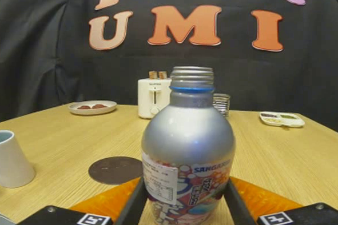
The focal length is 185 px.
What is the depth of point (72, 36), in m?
1.031
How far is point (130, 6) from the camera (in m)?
0.944
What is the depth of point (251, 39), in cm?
84.6
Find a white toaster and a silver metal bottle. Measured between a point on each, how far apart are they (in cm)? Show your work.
White toaster: at (154, 97), depth ≈ 69.3 cm
Silver metal bottle: at (188, 142), depth ≈ 10.7 cm
Difference across the image ≈ 13.4 cm
Depth difference = 69.3 - 10.7 = 58.6 cm
Distance = sqrt(difference across the image^2 + depth difference^2) = sqrt(13.4^2 + 58.6^2) = 60.1 cm
